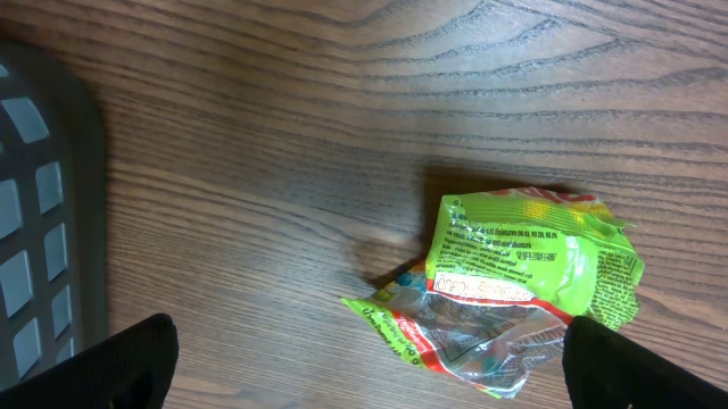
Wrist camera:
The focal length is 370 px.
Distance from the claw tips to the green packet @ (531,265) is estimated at 10.0 cm.
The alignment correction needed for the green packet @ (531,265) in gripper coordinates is 7.4 cm to the right and 2.3 cm down.
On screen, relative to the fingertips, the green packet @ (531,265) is higher.
